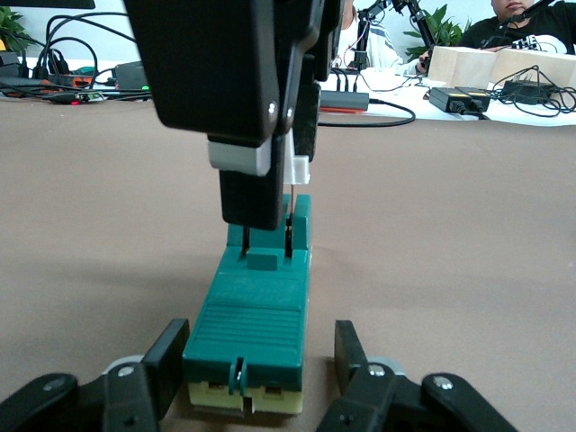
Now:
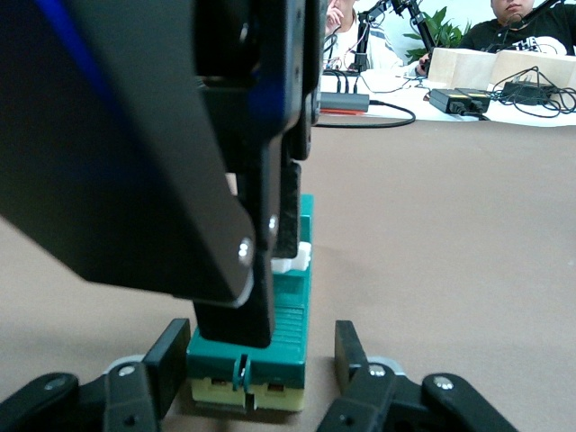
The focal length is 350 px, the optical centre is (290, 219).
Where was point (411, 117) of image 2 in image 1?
[411, 116]
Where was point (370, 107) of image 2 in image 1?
[369, 106]
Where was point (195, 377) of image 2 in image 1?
[192, 381]
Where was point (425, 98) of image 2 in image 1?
[425, 97]
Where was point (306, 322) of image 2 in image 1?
[303, 324]
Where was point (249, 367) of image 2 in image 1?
[245, 370]
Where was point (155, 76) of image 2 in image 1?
moved
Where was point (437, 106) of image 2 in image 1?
[437, 105]
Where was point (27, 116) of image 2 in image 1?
moved
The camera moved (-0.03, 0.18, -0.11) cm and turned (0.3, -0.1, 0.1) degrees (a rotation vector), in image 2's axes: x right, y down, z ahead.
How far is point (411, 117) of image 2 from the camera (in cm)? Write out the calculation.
In image 1: (411, 116)
Lens distortion: small
Without the rotation = (411, 116) rotated by (-0.3, 0.1, -0.1) degrees = (411, 118)
Disparity in y = 118 − 117 = 1 px, too small to triangulate
Depth by eye ≈ 58.2 cm
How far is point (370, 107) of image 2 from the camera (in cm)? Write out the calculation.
In image 1: (369, 106)
Lens distortion: small
Without the rotation = (369, 106) rotated by (-0.3, 0.1, -0.1) degrees = (369, 108)
Disparity in x = 369 − 370 = -1 px, too small to triangulate
Depth by eye ≈ 63.9 cm
